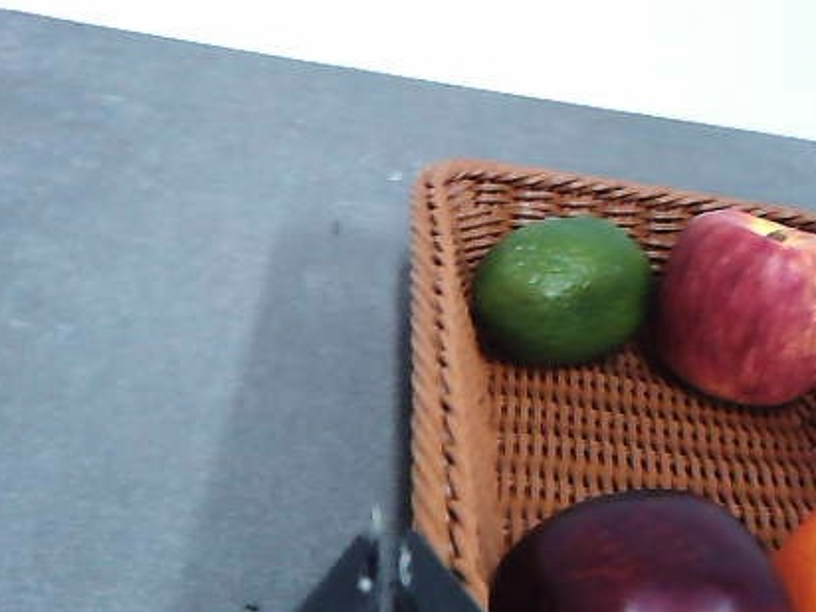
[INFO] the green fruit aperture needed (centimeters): 7.0
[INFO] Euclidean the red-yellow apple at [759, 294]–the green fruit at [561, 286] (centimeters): 7.0
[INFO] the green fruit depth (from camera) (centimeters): 33.3
